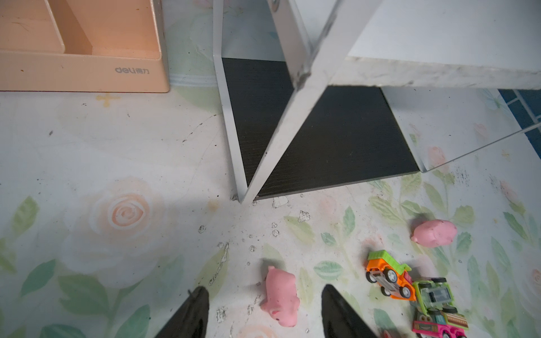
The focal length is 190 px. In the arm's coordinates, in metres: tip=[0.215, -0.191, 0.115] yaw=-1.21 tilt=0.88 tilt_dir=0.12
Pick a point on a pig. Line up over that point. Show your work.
Pig: pixel (282, 304)
Spot straight below the gripper: (234, 274)
Offset right in the image ≈ 0.040 m
Offset up in the image ≈ -0.021 m
Image right, in the arm's axes = (cos(yaw), sin(yaw)) = (cos(-1.21), sin(-1.21)) = (0.353, -0.936)
Image up, in the arm's axes = (-sin(yaw), cos(yaw)) = (0.936, 0.353)
Move = offset right * image right + offset up * image up = 0.040 * (0.353, -0.936) + (-0.021) * (0.936, 0.353) = (-0.006, -0.045) m
New position = tip + move = (0.215, -0.191) + (-0.006, -0.045) = (0.209, -0.236) m
Distance to move = sqrt((-0.006)^2 + (-0.045)^2) = 0.045 m
Lined up before moving (within 0.02 m)? 0.045 >= 0.02, so no
